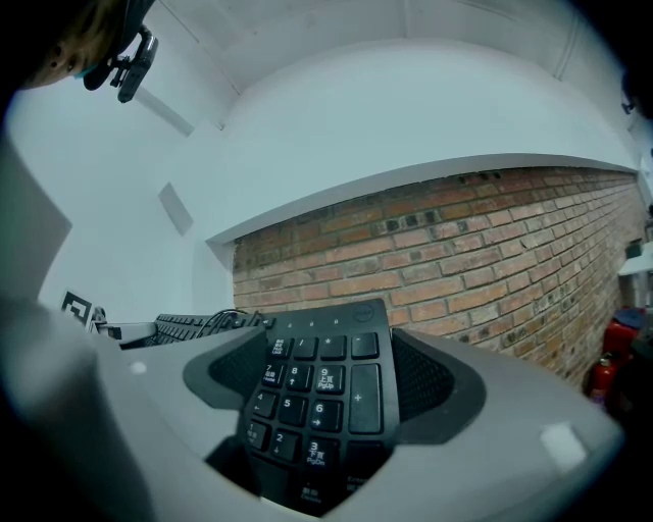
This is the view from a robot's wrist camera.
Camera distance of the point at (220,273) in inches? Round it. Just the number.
25
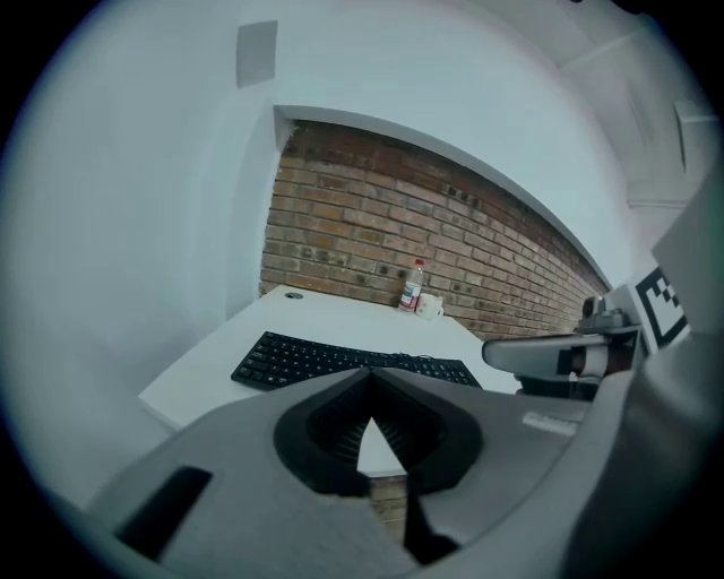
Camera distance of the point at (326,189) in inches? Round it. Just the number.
23
